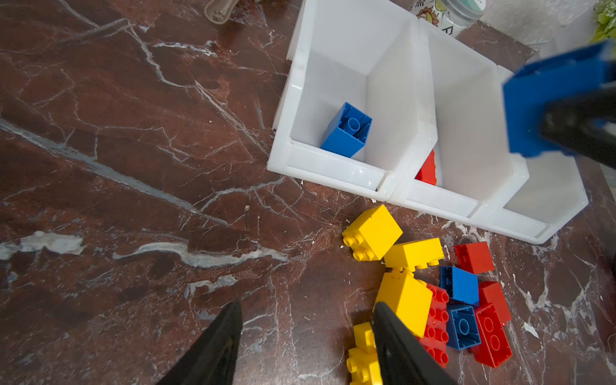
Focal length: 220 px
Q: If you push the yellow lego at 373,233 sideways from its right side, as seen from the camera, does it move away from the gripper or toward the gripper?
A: toward the gripper
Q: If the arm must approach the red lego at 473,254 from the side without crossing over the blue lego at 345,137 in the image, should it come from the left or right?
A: right
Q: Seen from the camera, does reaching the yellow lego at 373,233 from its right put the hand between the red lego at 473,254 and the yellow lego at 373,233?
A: yes
